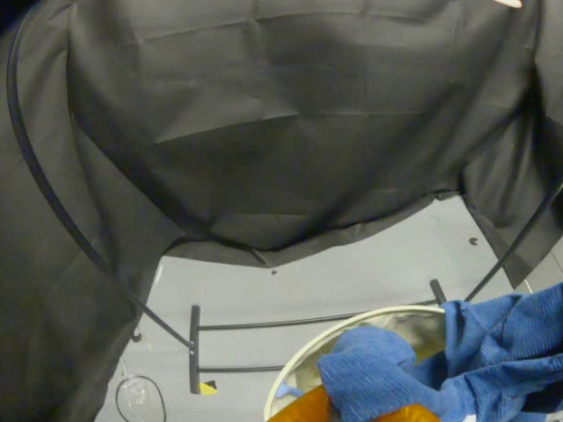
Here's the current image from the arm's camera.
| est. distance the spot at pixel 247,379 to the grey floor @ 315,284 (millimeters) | 423 |
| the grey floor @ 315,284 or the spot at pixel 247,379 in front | spot at pixel 247,379 |
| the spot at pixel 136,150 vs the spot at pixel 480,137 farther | spot at pixel 480,137 |
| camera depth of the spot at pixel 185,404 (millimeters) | 605 |
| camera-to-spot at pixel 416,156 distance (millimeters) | 939 |
